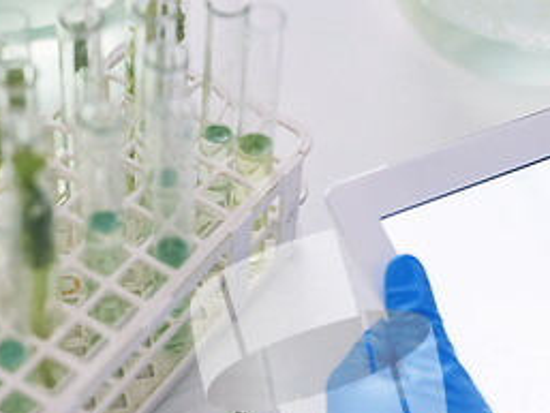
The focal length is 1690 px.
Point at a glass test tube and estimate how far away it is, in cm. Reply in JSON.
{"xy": [170, 165], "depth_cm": 70.7}
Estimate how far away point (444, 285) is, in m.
0.768
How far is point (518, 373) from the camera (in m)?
0.759
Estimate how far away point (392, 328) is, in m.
0.763
